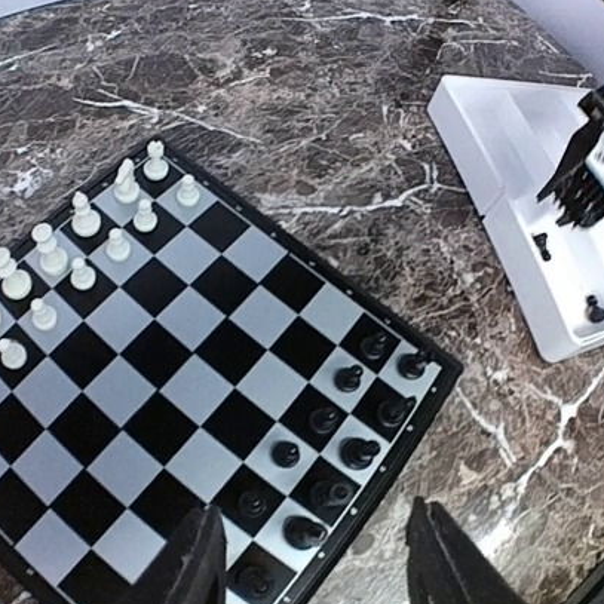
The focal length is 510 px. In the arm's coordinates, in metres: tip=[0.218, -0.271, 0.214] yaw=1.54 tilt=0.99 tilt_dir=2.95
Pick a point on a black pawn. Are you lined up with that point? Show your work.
Black pawn: pixel (306, 534)
Going straight down, the gripper lands at: (237, 535)
Error right in the image ~ 0.038 m
Error up in the image ~ 0.001 m
Image right, in the arm's axes = (cos(yaw), sin(yaw)) = (cos(1.54), sin(1.54)) = (0.031, 1.000)
Image up, in the arm's axes = (-sin(yaw), cos(yaw)) = (-1.000, 0.031)
Move = error right * image right + error up * image up = 0.038 * (0.031, 1.000) + 0.001 * (-1.000, 0.031) = (0.000, 0.038) m
New position = tip + move = (0.218, -0.271) + (0.000, 0.038) = (0.218, -0.233) m
Distance to move = sqrt(0.000**2 + 0.038**2) = 0.038 m
Lined up (within 0.02 m)? 0.038 >= 0.02, so no
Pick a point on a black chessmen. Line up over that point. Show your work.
Black chessmen: pixel (349, 376)
Going straight down, the gripper lands at: (237, 535)
Error right in the image ~ 0.064 m
Error up in the image ~ 0.095 m
Image right, in the arm's axes = (cos(yaw), sin(yaw)) = (cos(1.54), sin(1.54)) = (0.031, 1.000)
Image up, in the arm's axes = (-sin(yaw), cos(yaw)) = (-1.000, 0.031)
Move = error right * image right + error up * image up = 0.064 * (0.031, 1.000) + 0.095 * (-1.000, 0.031) = (-0.093, 0.067) m
New position = tip + move = (0.218, -0.271) + (-0.093, 0.067) = (0.125, -0.204) m
Distance to move = sqrt((-0.093)**2 + 0.067**2) = 0.115 m
Lined up to begin with (within 0.02 m)? 0.115 >= 0.02, so no
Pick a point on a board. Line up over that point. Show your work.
Board: pixel (147, 408)
Going straight down, the gripper lands at: (237, 535)
Error right in the image ~ -0.053 m
Error up in the image ~ 0.068 m
Image right, in the arm's axes = (cos(yaw), sin(yaw)) = (cos(1.54), sin(1.54)) = (0.031, 1.000)
Image up, in the arm's axes = (-sin(yaw), cos(yaw)) = (-1.000, 0.031)
Move = error right * image right + error up * image up = -0.053 * (0.031, 1.000) + 0.068 * (-1.000, 0.031) = (-0.070, -0.051) m
New position = tip + move = (0.218, -0.271) + (-0.070, -0.051) = (0.148, -0.322) m
Distance to move = sqrt((-0.070)**2 + (-0.051)**2) = 0.087 m
Lined up to begin with (within 0.02 m)? 0.087 >= 0.02, so no
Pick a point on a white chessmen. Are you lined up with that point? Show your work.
White chessmen: pixel (15, 279)
Going straight down, the gripper lands at: (237, 535)
Error right in the image ~ -0.147 m
Error up in the image ~ 0.137 m
Image right, in the arm's axes = (cos(yaw), sin(yaw)) = (cos(1.54), sin(1.54)) = (0.031, 1.000)
Image up, in the arm's axes = (-sin(yaw), cos(yaw)) = (-1.000, 0.031)
Move = error right * image right + error up * image up = -0.147 * (0.031, 1.000) + 0.137 * (-1.000, 0.031) = (-0.142, -0.143) m
New position = tip + move = (0.218, -0.271) + (-0.142, -0.143) = (0.076, -0.414) m
Distance to move = sqrt((-0.142)**2 + (-0.143)**2) = 0.202 m
Lined up (within 0.02 m)? 0.202 >= 0.02, so no
